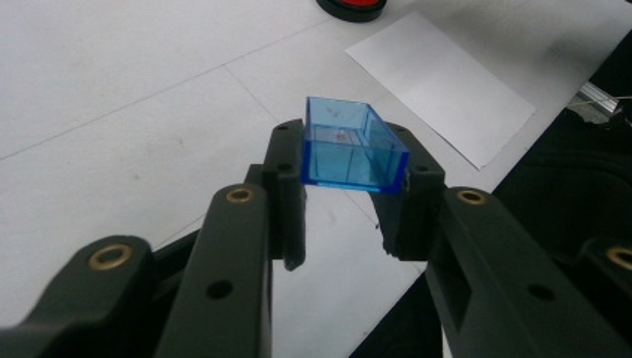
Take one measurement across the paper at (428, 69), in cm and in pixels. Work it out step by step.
Real size ≈ 14.7 cm
Edges: (383, 29), (508, 140)
Apparent size = √((508 - 383)² + (140 - 29)²) = 167 px
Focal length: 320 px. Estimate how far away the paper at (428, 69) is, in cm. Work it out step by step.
Distance = focal length · real size / apparent size = 320 · 14.7 / 167 = 28.2 cm
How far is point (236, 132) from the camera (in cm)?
21.4
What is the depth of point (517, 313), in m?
0.049
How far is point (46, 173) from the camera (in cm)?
17.7
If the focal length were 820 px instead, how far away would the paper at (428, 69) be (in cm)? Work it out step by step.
Distance = focal length · real size / apparent size = 820 · 14.7 / 167 = 72.2 cm
